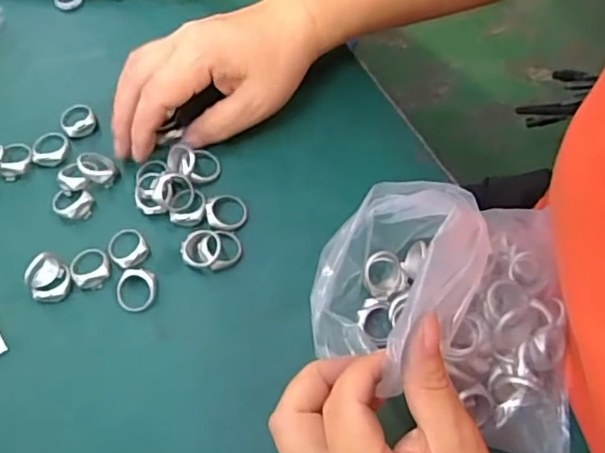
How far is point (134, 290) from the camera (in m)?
0.340
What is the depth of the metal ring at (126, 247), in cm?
35.3
